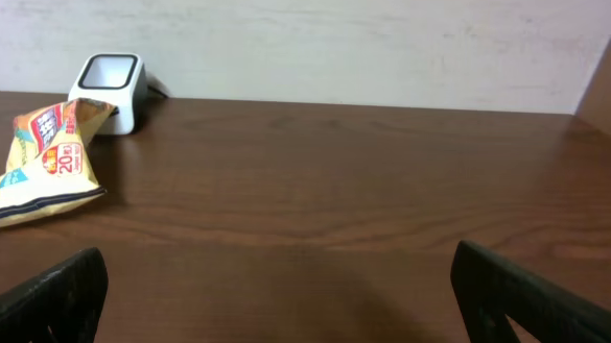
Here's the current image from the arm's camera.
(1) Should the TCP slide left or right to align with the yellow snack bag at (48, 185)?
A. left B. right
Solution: A. left
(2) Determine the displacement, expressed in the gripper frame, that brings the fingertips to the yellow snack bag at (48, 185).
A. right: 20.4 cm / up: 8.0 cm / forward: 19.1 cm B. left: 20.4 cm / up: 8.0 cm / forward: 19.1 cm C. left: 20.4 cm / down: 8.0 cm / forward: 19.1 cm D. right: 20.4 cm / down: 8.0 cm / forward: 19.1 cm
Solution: C. left: 20.4 cm / down: 8.0 cm / forward: 19.1 cm
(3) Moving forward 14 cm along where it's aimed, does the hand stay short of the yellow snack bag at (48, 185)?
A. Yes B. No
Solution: A. Yes
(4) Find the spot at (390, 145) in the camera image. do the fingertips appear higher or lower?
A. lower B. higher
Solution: A. lower
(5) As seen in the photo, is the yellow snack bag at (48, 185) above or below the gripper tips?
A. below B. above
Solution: B. above
